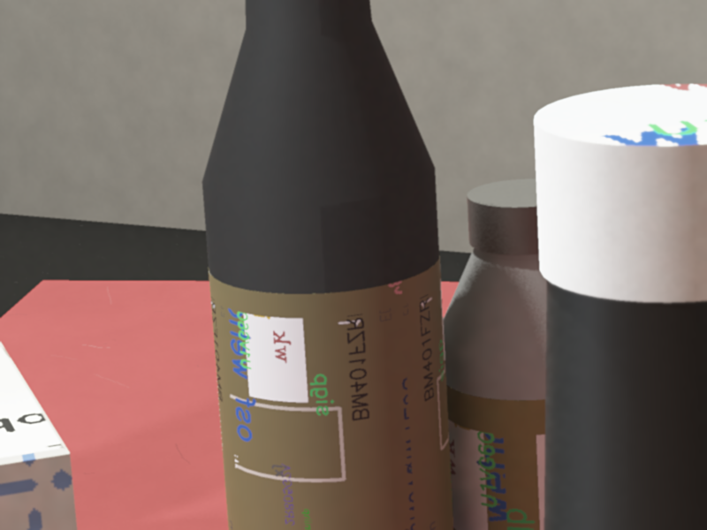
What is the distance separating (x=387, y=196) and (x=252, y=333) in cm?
4.9

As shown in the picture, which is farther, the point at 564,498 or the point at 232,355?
the point at 232,355

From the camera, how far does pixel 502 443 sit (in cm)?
66.7

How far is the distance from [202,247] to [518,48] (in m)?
0.674

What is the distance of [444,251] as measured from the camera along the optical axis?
4224 millimetres

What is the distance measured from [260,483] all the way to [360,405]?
1.38 inches

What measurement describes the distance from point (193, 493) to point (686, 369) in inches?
22.03

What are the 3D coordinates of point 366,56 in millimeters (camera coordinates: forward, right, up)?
(625, 3, 52)

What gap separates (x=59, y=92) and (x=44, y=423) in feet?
13.695

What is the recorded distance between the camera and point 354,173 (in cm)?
61.9

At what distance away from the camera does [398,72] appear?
4177mm

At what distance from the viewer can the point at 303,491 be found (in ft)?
2.096

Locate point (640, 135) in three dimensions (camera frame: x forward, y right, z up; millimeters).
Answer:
(266, 30, 14)

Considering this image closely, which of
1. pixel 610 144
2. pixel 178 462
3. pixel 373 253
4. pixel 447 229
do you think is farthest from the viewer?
pixel 447 229

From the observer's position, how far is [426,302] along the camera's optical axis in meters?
0.639

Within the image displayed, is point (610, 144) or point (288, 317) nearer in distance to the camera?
point (610, 144)

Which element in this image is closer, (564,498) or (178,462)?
(564,498)

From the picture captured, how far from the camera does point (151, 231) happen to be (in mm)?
4457

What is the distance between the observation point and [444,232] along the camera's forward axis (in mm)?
4219

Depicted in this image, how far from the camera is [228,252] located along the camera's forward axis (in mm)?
632

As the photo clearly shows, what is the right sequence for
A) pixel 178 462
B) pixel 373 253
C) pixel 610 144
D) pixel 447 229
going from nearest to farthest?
pixel 610 144 < pixel 373 253 < pixel 178 462 < pixel 447 229

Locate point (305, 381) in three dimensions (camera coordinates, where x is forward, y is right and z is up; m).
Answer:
(0.630, -0.012, -0.029)
